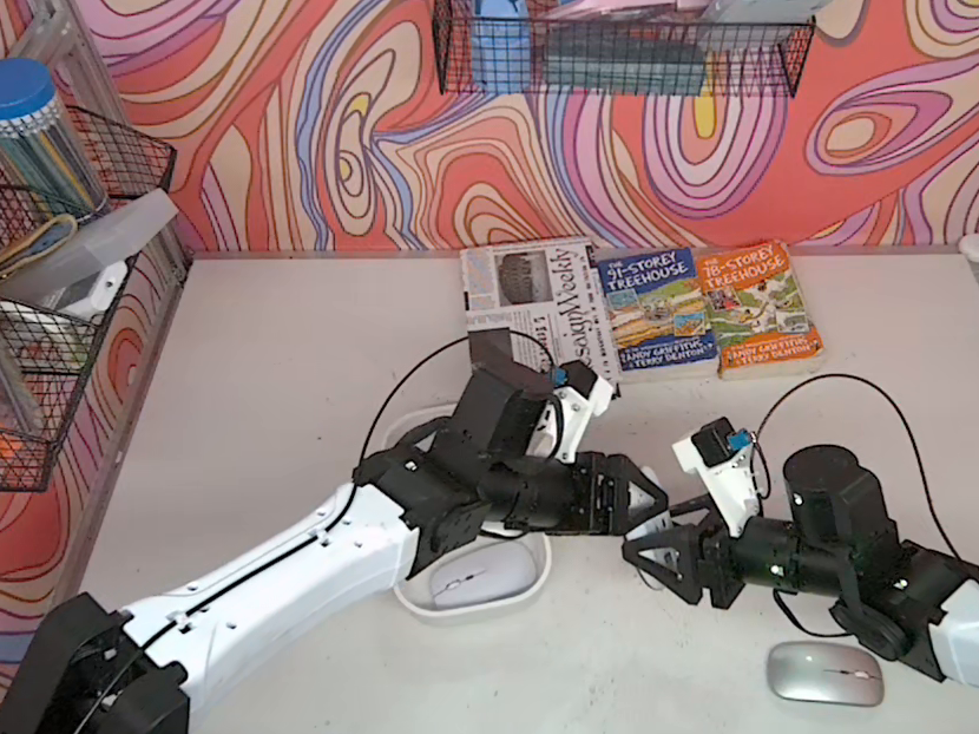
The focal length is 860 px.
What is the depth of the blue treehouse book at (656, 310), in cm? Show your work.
Opposite edges: (610, 320), (703, 300)
Actual size ≈ 12.5 cm
Size in the image = √((703 - 610)² + (320 - 300)²) = 95 px
Depth = focal length × actual size / size in the image = 860 × 12.5 / 95 = 113.2 cm
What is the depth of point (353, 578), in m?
0.532
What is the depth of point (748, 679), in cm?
86.0
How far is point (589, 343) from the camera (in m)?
1.075
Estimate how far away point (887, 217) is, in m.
1.237
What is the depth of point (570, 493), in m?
0.700
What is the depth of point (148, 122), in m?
1.087
